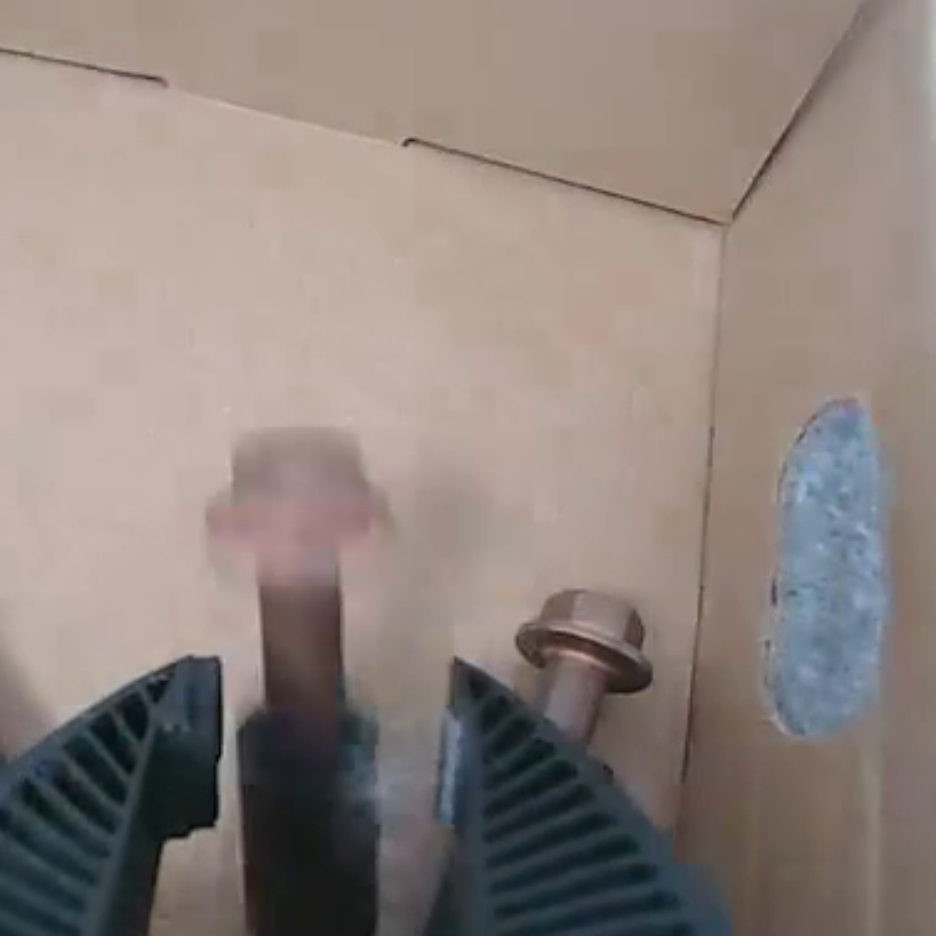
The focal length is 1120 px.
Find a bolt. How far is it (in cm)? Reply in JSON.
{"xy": [584, 636], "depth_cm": 16.9}
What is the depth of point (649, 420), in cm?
20.7
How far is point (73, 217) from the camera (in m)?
0.21
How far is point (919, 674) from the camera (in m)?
0.13
